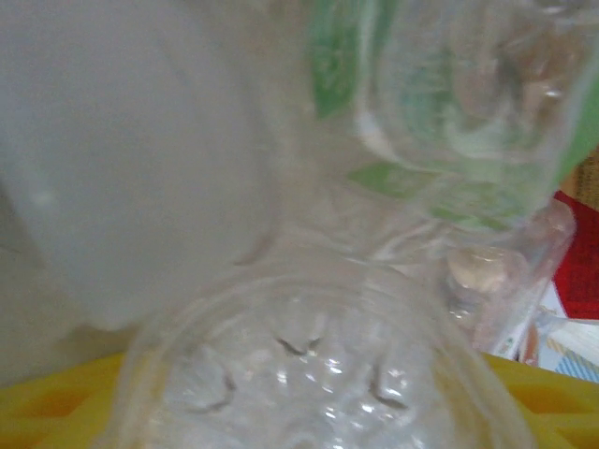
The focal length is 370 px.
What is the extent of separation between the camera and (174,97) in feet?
0.228

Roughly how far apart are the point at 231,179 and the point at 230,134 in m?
0.011

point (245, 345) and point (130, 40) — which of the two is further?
point (245, 345)

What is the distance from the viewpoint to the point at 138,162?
6.9 centimetres

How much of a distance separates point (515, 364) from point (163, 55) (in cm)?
9.2

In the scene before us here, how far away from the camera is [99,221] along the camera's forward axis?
6.8 cm

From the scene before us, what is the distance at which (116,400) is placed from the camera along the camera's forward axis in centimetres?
6.5

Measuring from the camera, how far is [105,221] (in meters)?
0.069

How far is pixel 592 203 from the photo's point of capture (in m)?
0.151

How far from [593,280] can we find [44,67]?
21.2cm

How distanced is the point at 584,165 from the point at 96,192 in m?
0.175

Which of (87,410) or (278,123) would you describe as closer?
(87,410)

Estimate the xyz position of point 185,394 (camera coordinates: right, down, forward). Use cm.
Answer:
(-2.4, 3.7, 7.9)

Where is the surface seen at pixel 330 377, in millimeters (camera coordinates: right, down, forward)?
(9, 35, 86)

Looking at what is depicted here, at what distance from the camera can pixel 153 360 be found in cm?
8.0

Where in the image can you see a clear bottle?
[318,374]

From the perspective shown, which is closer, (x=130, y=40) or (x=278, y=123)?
(x=130, y=40)

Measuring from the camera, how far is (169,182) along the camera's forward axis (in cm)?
7.5
